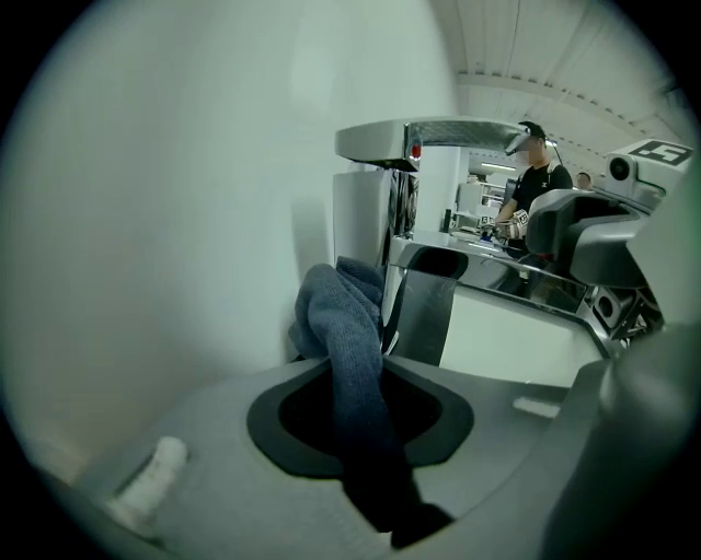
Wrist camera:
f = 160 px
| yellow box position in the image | not found |
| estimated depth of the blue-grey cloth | 91 millimeters |
